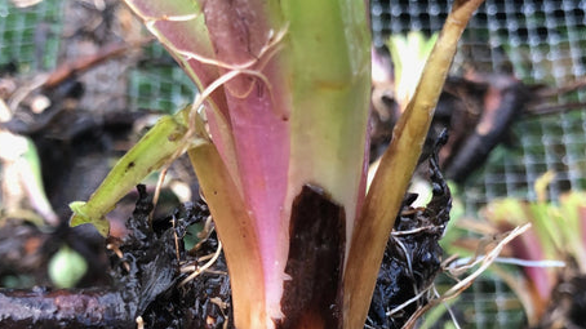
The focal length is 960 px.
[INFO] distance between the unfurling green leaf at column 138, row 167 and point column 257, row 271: 1.1 inches
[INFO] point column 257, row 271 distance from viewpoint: 6.4 inches
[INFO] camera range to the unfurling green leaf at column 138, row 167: 5.9 inches
